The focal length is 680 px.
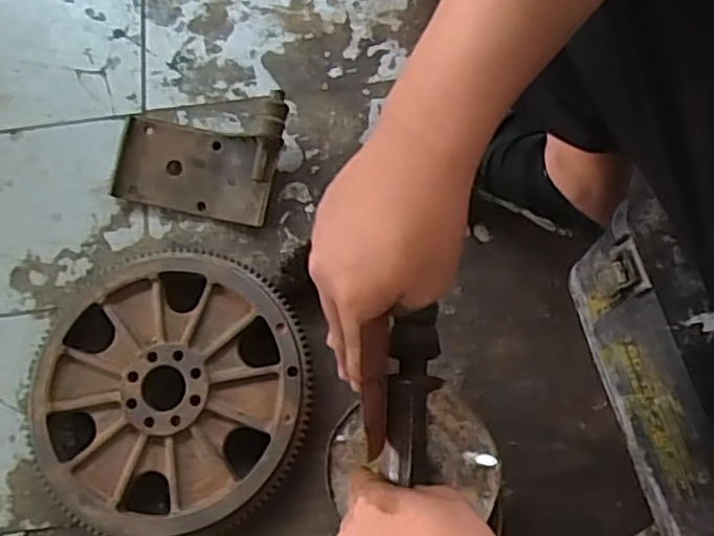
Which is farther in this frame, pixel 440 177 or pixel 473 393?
pixel 473 393

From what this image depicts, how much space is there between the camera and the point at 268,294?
75.7 cm

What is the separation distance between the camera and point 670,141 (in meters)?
0.482

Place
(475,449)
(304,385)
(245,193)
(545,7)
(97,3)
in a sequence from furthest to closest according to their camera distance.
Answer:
(97,3) → (245,193) → (304,385) → (475,449) → (545,7)

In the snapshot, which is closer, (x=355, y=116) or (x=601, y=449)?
(x=601, y=449)

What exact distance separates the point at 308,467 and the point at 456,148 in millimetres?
492

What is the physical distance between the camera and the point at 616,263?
23.69 inches

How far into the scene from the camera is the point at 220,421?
2.382 ft

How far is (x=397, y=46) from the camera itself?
2.872 feet

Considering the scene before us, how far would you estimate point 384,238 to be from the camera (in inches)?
13.80

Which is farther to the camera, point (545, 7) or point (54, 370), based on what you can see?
point (54, 370)

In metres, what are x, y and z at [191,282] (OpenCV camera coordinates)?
(-0.186, 0.016, 0.765)

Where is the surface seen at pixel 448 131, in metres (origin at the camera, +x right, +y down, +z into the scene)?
(0.045, -0.068, 0.337)

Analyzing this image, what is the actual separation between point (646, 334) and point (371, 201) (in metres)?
0.361

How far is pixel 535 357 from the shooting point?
0.762 m

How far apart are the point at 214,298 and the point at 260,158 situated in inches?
6.74

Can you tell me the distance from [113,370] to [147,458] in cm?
10.2

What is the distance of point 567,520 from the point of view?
720 mm

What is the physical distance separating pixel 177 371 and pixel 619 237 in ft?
1.525

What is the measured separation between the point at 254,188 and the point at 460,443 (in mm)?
382

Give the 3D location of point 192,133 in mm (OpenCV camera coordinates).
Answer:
(-200, -163, 824)

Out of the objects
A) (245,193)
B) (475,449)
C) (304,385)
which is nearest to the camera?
(475,449)

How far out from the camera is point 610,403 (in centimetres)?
74.1
